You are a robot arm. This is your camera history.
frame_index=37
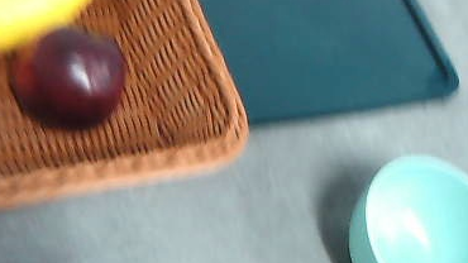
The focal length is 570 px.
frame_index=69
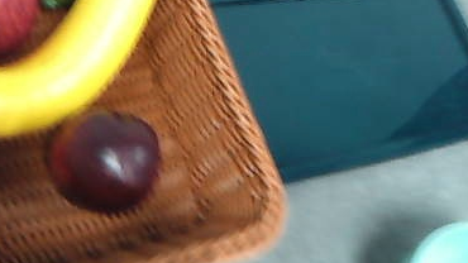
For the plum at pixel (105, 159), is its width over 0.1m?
no
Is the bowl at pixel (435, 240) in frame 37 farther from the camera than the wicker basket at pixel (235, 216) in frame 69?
yes
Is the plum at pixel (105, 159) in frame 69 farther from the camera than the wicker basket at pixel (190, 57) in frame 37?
no
